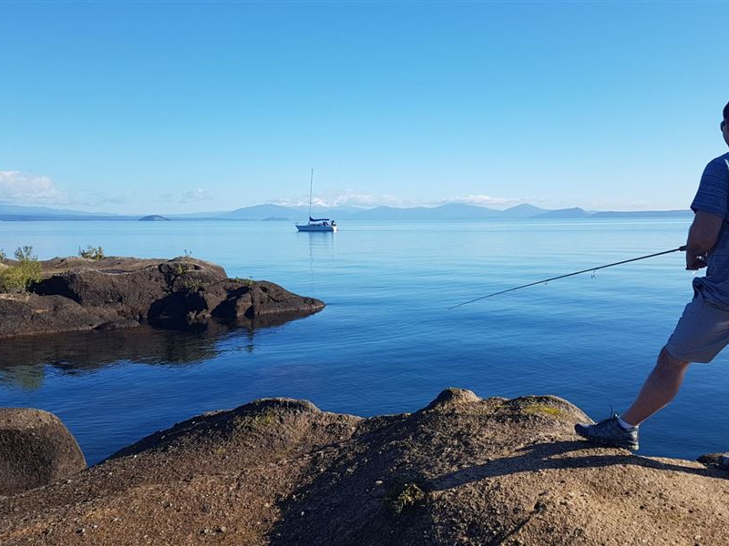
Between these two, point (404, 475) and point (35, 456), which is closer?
point (404, 475)

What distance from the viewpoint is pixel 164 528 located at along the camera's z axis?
6199mm

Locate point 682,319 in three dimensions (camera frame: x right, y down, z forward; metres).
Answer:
(2.72, 0.40, 5.08)

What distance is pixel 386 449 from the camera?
6968 mm

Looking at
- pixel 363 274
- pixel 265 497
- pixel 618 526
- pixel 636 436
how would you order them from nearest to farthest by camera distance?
pixel 618 526, pixel 636 436, pixel 265 497, pixel 363 274

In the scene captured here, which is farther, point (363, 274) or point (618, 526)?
point (363, 274)

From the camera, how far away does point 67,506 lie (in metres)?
6.76

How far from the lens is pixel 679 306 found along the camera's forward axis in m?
27.8

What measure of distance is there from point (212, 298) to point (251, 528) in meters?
22.2

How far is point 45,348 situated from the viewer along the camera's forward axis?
21.0 metres

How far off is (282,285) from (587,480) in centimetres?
3644

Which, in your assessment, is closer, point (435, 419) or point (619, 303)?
point (435, 419)

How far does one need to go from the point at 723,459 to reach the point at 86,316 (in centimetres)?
2380

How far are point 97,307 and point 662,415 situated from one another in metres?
21.6

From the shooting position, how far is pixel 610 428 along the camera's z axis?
18.7 feet

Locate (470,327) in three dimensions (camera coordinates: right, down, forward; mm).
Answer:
(4317, 2201, 24484)

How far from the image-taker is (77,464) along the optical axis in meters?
9.08

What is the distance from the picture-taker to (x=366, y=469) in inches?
263

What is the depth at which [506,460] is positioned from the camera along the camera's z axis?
18.6ft

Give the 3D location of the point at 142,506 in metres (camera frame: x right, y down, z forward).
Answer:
(-2.35, 2.49, 6.59)

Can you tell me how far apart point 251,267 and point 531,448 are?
51.3 meters

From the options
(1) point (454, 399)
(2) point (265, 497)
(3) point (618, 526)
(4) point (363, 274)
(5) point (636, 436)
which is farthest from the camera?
(4) point (363, 274)

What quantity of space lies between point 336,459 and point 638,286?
33.7 metres
